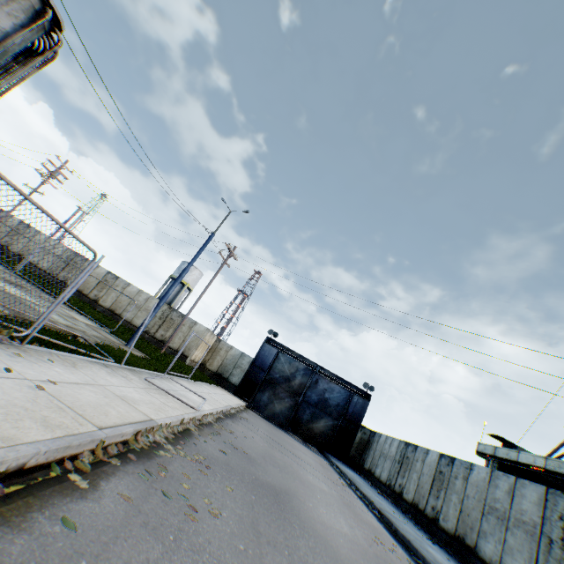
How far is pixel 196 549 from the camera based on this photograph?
3029mm

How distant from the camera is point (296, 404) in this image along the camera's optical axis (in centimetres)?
2542

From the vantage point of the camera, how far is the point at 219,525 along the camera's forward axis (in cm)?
375

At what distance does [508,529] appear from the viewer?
9328 mm

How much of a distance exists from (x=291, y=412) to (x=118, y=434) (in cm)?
2318

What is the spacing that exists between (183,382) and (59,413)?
10.9 metres

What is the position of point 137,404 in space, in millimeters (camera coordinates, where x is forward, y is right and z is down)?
(5941, -3054, 2590)

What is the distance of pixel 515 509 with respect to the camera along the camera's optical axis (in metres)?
9.45

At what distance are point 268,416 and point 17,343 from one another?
22.7m

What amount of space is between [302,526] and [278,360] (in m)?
21.6

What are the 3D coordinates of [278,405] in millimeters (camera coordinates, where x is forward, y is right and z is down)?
(25250, -355, 11086)

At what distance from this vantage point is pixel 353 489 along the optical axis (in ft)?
45.6

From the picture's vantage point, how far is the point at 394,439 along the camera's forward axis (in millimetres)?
19875

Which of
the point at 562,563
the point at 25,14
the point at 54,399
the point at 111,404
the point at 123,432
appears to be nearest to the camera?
the point at 54,399

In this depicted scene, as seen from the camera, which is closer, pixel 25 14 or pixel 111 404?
pixel 111 404

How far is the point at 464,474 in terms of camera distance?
12.2m

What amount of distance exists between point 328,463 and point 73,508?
18957 millimetres

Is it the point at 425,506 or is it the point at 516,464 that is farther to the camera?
the point at 516,464

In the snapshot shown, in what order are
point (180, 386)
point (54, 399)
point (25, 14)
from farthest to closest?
point (180, 386) → point (25, 14) → point (54, 399)

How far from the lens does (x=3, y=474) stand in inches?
95.3

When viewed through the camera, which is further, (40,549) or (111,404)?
(111,404)

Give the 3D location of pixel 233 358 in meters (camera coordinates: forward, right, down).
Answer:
(26.66, -4.62, 7.21)

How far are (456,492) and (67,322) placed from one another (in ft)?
57.9
